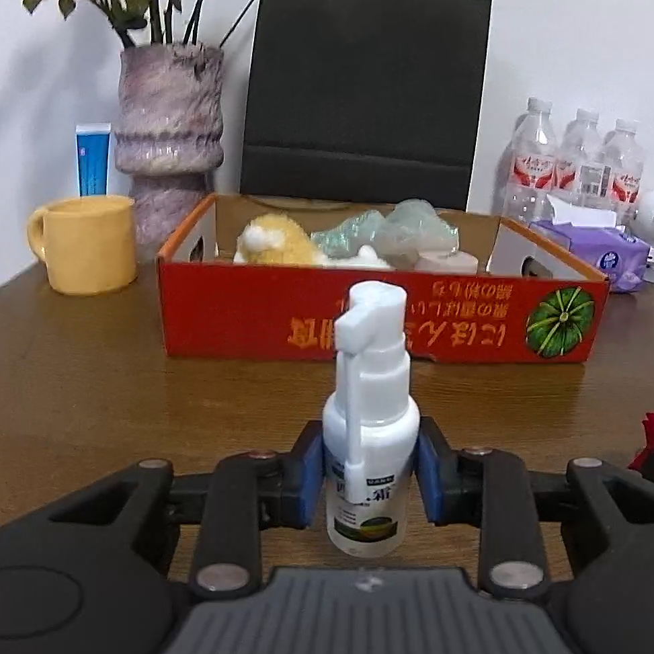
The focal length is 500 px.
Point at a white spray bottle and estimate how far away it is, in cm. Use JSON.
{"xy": [372, 427], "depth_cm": 12.3}
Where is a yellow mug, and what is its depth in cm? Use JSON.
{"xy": [87, 244], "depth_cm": 39.6}
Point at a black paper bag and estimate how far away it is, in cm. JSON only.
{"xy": [366, 90], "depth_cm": 50.1}
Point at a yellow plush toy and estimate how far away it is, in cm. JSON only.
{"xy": [275, 244], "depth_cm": 36.3}
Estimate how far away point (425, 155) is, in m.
0.531
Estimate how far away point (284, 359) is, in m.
0.341
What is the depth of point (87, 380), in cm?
28.5
